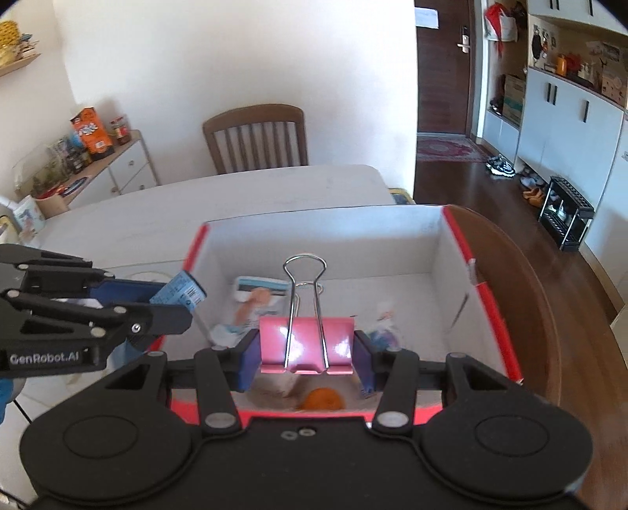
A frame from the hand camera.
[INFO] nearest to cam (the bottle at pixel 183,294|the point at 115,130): bottle at pixel 183,294
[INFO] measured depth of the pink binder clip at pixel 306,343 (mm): 137
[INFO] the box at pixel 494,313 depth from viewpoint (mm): 193
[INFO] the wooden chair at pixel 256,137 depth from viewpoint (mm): 1176
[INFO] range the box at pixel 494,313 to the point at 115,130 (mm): 1515
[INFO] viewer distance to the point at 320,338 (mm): 138
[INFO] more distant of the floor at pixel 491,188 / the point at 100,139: floor at pixel 491,188
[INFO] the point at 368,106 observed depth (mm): 1095
